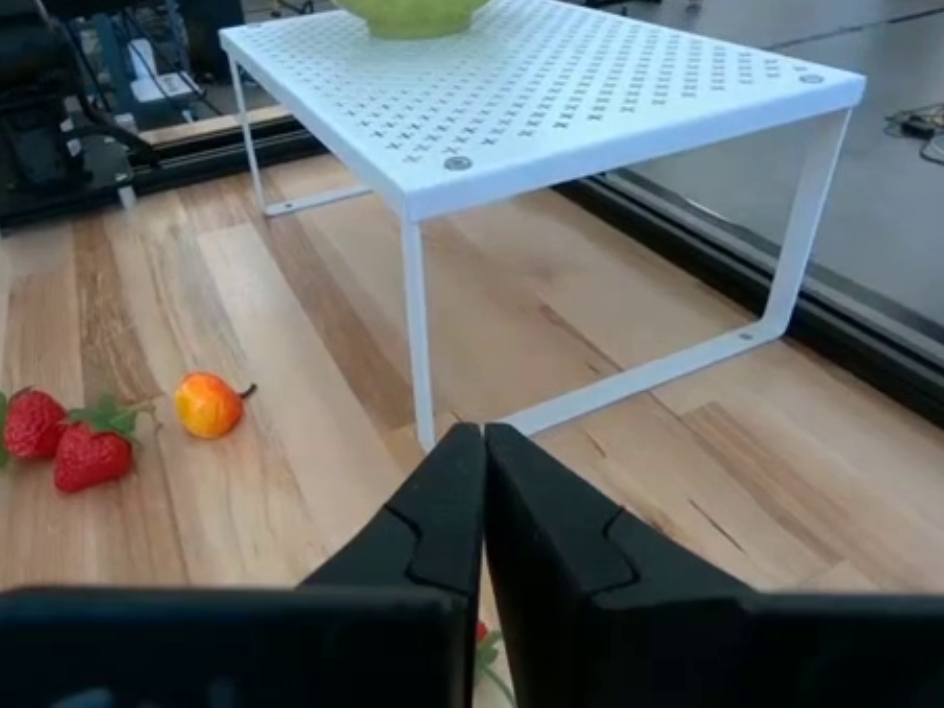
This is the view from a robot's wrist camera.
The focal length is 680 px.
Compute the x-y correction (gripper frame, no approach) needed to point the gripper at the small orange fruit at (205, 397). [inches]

4.6 to the left, 3.5 down

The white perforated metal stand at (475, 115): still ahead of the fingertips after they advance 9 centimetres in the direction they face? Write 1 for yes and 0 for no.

1

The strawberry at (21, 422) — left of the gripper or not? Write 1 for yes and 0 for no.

1

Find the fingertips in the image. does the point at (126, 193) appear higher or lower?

higher

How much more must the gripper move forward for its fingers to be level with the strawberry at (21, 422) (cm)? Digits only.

18.6

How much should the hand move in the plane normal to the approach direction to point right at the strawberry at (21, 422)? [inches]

7.9 to the left, 3.8 down

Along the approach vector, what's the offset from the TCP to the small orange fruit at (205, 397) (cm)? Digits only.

19.9

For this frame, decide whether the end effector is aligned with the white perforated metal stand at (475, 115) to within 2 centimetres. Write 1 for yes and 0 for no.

0

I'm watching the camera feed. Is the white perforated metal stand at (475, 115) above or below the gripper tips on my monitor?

above

